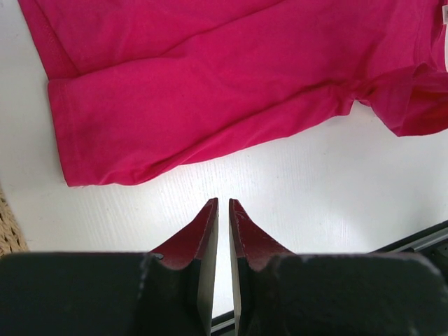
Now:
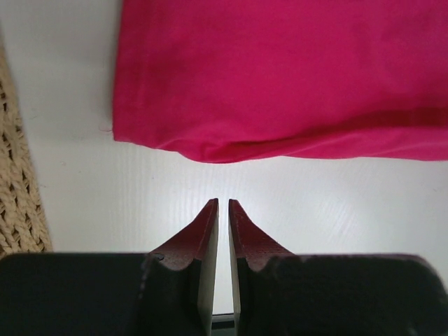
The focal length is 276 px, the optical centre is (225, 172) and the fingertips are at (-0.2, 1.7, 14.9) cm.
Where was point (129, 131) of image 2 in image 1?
[77, 177]
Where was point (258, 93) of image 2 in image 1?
[152, 127]
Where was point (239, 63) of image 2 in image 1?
[132, 113]
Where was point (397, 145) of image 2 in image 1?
[255, 131]
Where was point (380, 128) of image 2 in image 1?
[242, 122]
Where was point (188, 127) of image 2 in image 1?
[115, 161]
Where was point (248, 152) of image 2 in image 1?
[162, 167]
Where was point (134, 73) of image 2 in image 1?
[69, 140]
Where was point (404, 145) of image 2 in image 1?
[259, 130]
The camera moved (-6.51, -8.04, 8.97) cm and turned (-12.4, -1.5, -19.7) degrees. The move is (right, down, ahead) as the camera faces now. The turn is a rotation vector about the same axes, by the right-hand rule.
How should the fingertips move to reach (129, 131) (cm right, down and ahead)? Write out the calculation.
In image 1: (77, 177)
Lens distortion: small
With the camera's turn undone = (77, 177) rotated by (12.4, 1.5, 19.7) degrees = (98, 67)
Parallax in y = 67 − 131 = -64 px
Pixels from centre = 67 − 172 = -105 px
Depth = (focal length × move down − pixels from centre × move ahead) ÷ parallax = (276 × (-8.04) − (-105) × 8.97) ÷ (-64) = (-2219.04 − (-941.85)) ÷ (-64) = -1277.19 ÷ (-64) = 20.0 cm
Right of the camera = (x − centre x) × depth ÷ focal length = (129 − 225) × 20.0 ÷ 276 = -7.0 cm
Down from the camera = (y − centre y) × depth ÷ focal length = (131 − 172) × 20.0 ÷ 276 = -3.0 cm
Offset = (right, down, depth) − fingertips = (-7.0, -3.0, 20.0) − (-0.2, 1.7, 14.9) = (-6.8, -4.7, 5.1) cm
Between the fingers? no
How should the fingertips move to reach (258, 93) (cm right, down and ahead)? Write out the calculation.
In image 1: (152, 127)
Lens distortion: small
With the camera's turn undone = (152, 127) rotated by (12.4, 1.5, 19.7) degrees = (186, 41)
Parallax in x = 186 − 258 = -72 px
Pixels from centre = 186 − 225 = -39 px
Depth = (focal length × move right − pixels from centre × move ahead) ÷ parallax = (276 × (-6.51) − (-39) × 8.97) ÷ (-72) = (-1796.76 − (-349.83)) ÷ (-72) = -1446.93 ÷ (-72) = 20.1 cm
Right of the camera = (x − centre x) × depth ÷ focal length = (258 − 225) × 20.1 ÷ 276 = 2.4 cm
Down from the camera = (y − centre y) × depth ÷ focal length = (93 − 172) × 20.1 ÷ 276 = -5.8 cm
Offset = (right, down, depth) − fingertips = (2.4, -5.8, 20.1) − (-0.2, 1.7, 14.9) = (2.6, -7.5, 5.2) cm
Between the fingers? no
